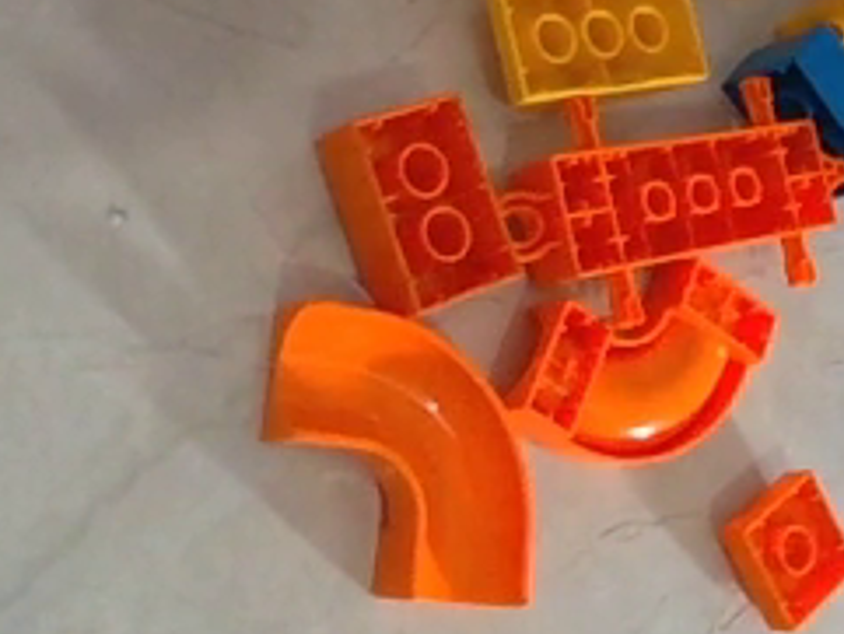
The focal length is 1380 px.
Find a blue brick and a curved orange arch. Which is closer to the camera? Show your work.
Blue brick: pixel (824, 89), depth ≈ 39.3 cm
Curved orange arch: pixel (372, 387), depth ≈ 31.7 cm
Comparison: 31.7 < 39.3
Closer: curved orange arch
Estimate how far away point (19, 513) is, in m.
0.282
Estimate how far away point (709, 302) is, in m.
0.374
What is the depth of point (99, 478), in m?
0.292
